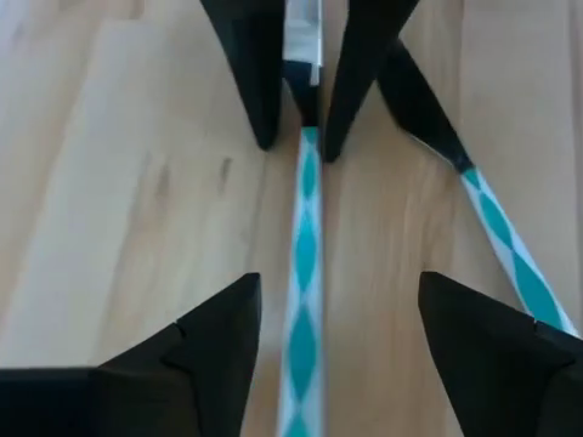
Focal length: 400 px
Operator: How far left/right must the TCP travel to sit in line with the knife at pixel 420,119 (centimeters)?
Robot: right 3.6
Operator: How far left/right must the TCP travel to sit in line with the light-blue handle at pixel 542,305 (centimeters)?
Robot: right 7.1
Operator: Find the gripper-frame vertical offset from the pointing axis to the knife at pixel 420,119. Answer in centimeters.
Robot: up 4.0
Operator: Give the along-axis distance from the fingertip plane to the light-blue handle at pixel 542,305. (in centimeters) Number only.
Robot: 2.0
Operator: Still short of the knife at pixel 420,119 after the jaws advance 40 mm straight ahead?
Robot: yes
